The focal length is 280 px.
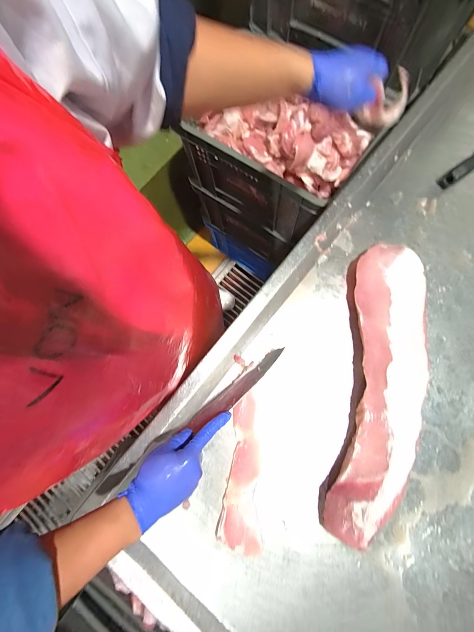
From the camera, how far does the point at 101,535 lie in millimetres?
325

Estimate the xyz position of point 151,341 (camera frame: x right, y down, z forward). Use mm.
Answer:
(-103, 30, 340)

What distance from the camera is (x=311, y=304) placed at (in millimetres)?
542

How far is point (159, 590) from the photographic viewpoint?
1.433 ft

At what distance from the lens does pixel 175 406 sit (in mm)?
491

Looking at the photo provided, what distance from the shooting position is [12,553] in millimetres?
295

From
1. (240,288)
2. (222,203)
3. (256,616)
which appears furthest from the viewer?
(240,288)

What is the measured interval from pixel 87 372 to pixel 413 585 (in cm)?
58.7

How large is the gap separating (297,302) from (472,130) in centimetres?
54.9

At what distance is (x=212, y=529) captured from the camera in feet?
1.513

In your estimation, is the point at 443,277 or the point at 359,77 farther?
the point at 443,277

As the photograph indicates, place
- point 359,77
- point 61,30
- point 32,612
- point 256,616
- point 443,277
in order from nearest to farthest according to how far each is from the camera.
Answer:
point 61,30, point 32,612, point 359,77, point 256,616, point 443,277

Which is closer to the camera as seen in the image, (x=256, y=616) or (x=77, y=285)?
(x=77, y=285)

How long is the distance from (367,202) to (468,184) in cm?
21.7

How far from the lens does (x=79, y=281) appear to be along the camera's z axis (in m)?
0.226

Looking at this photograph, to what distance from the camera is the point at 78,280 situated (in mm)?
225

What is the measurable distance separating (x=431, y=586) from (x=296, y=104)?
0.980m

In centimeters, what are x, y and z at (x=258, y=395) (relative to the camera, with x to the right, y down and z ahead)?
(3.8, 14.4, 51.1)

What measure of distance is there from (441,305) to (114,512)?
631 millimetres

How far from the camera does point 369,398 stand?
1.513ft

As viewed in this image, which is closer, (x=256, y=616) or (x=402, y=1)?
(x=256, y=616)

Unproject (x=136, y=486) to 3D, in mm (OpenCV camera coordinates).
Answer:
(-132, 223, 370)

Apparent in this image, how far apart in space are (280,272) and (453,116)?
543 mm
